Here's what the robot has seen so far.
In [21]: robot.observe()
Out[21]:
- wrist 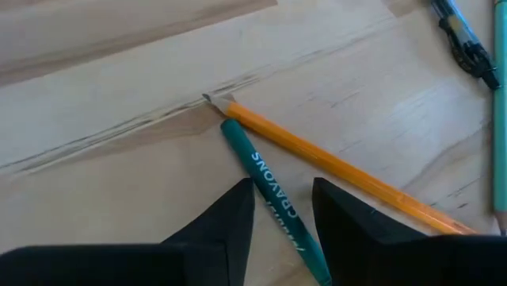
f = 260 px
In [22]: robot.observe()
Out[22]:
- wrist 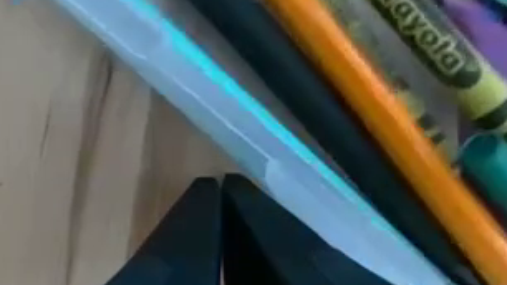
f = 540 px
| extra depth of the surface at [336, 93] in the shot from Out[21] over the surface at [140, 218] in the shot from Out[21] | 2.7 cm |
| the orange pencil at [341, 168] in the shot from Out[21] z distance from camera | 10.4 cm |
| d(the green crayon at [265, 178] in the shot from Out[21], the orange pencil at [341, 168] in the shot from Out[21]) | 3.1 cm |
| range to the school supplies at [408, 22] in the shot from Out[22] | 11.0 cm |
